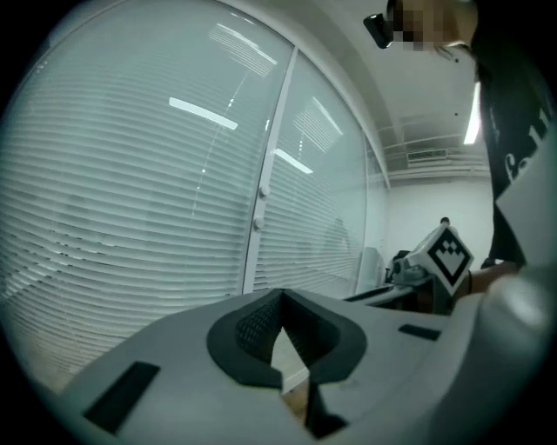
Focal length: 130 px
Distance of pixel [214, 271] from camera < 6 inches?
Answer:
No.
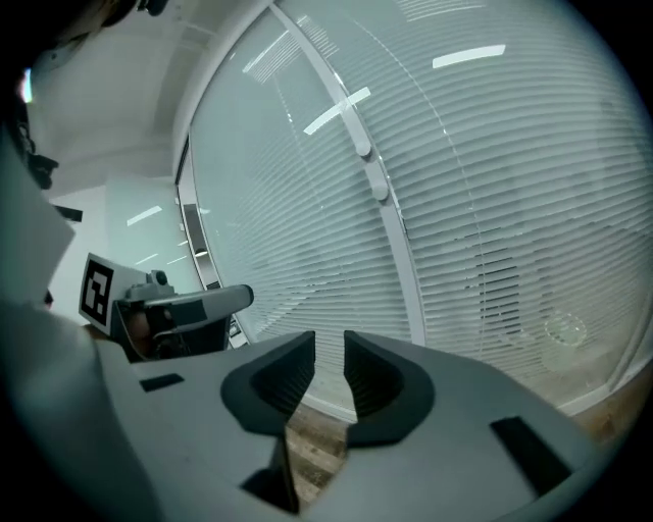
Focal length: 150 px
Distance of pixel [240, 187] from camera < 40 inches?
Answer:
Yes.
